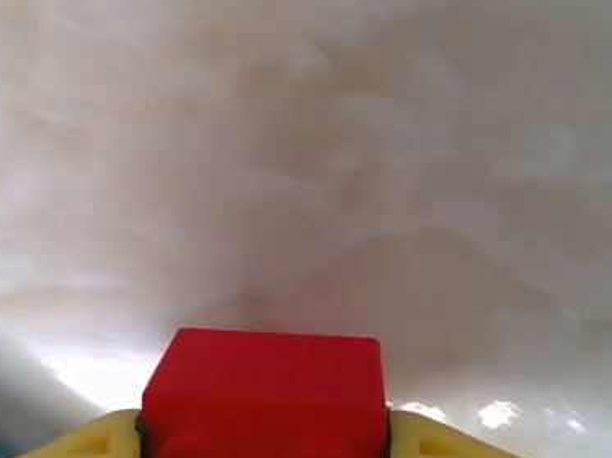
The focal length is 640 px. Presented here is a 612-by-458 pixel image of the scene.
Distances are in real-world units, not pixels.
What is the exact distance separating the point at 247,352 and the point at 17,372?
0.054m

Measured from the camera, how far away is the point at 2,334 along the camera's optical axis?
4.64 inches

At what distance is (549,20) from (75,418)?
0.354 feet

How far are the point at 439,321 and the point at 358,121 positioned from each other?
1.45 inches

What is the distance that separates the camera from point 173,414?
8.2cm

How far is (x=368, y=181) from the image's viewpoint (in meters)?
0.106

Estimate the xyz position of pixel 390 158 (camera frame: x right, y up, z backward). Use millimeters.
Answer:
(14, 11, -105)

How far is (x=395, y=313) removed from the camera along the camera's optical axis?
0.111 meters

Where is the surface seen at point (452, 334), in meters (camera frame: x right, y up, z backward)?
(0.025, -0.018, -0.112)

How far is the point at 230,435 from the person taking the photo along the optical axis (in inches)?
3.21

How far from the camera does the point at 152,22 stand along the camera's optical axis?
10.2 centimetres

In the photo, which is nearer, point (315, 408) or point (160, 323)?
point (315, 408)

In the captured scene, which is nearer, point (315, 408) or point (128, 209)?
point (315, 408)

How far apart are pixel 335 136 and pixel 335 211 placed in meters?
0.012

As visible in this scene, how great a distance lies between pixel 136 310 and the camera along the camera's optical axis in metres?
0.115

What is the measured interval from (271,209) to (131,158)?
0.084ft

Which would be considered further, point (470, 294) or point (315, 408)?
point (470, 294)

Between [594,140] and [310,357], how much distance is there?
0.182ft

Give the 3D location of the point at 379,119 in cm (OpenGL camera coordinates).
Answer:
(1.2, 1.8, -10.3)

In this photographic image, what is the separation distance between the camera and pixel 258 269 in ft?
0.365

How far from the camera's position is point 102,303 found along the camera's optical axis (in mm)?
115
